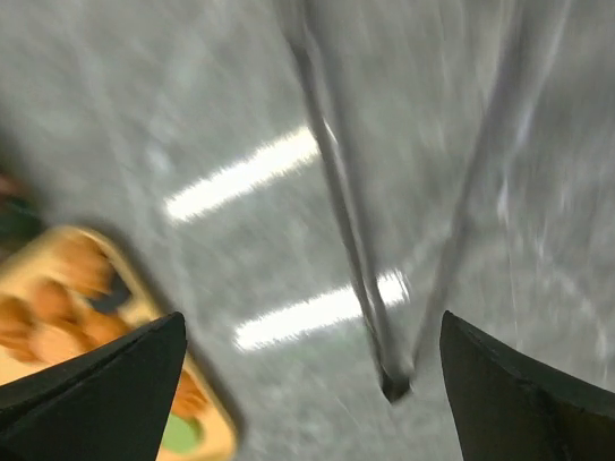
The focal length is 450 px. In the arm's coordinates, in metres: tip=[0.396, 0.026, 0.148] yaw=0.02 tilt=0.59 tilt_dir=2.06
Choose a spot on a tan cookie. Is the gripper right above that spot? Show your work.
Tan cookie: at (51, 297)
Spot straight below the gripper: (383, 226)
Gap right in the image ≈ -0.261 m
Gap up in the image ≈ -0.074 m
Image right, in the arm's axes = (cos(yaw), sin(yaw)) = (cos(0.02), sin(0.02)) = (1.000, 0.020)
Image up, in the arm's axes = (-sin(yaw), cos(yaw)) = (-0.020, 1.000)
Move = gap right × image right + gap up × image up = -0.261 × (1.000, 0.020) + (-0.074) × (-0.020, 1.000) = (-0.260, -0.079) m
Goal = tip + move = (0.396, 0.026) + (-0.260, -0.079) = (0.136, -0.053) m
Distance to move = √((-0.260)² + (-0.079)²) = 0.272 m
Lined up (within 0.02 m)? 0.272 ≥ 0.02, so no
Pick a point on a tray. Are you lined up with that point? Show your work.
Tray: at (39, 263)
Spot straight below the gripper: (383, 226)
Gap right in the image ≈ -0.270 m
Gap up in the image ≈ -0.048 m
Image right, in the arm's axes = (cos(yaw), sin(yaw)) = (cos(0.02), sin(0.02)) = (1.000, 0.020)
Image up, in the arm's axes = (-sin(yaw), cos(yaw)) = (-0.020, 1.000)
Move = gap right × image right + gap up × image up = -0.270 × (1.000, 0.020) + (-0.048) × (-0.020, 1.000) = (-0.269, -0.053) m
Goal = tip + move = (0.396, 0.026) + (-0.269, -0.053) = (0.127, -0.027) m
Distance to move = √((-0.269)² + (-0.053)²) = 0.274 m
Lined up (within 0.02 m)? 0.274 ≥ 0.02, so no
